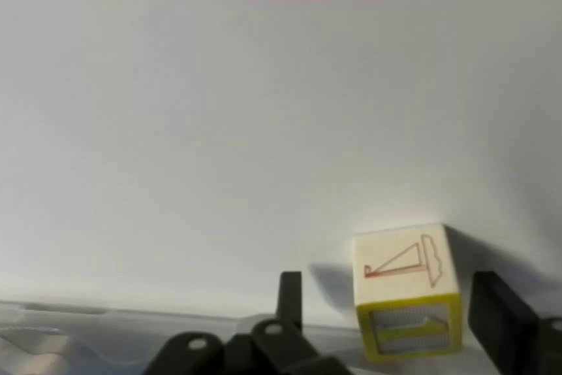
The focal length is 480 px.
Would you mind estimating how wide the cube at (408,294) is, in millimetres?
That'd be about 31 millimetres.
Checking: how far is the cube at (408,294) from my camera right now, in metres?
I'd estimate 0.141 metres.
